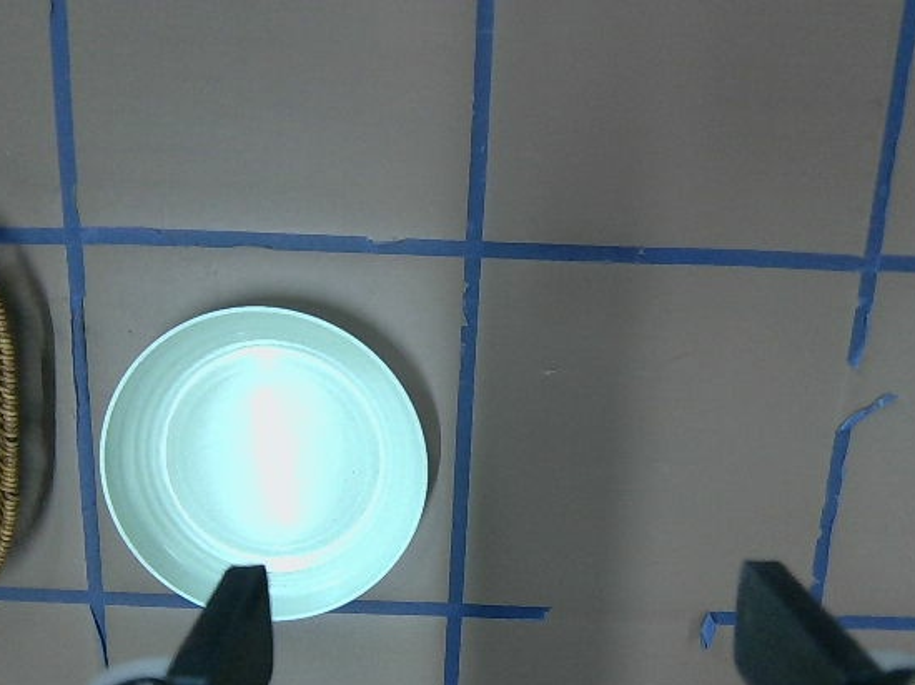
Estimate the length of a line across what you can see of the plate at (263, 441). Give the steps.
Actual size ≈ 19.5 cm
Opposite edges: (104, 429), (424, 492)
Size in pixels = √((424 − 104)² + (492 − 429)²) = 326 px
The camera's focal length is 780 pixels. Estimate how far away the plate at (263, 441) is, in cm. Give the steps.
Distance from the camera = focal length × actual size ÷ size in pixels = 780 × 19.5 ÷ 326 = 46.7 cm
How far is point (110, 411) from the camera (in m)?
0.460
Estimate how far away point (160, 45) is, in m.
0.437
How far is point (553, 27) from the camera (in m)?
0.435
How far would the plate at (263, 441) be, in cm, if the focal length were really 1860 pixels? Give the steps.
Distance from the camera = focal length × actual size ÷ size in pixels = 1860 × 19.5 ÷ 326 = 111.3 cm
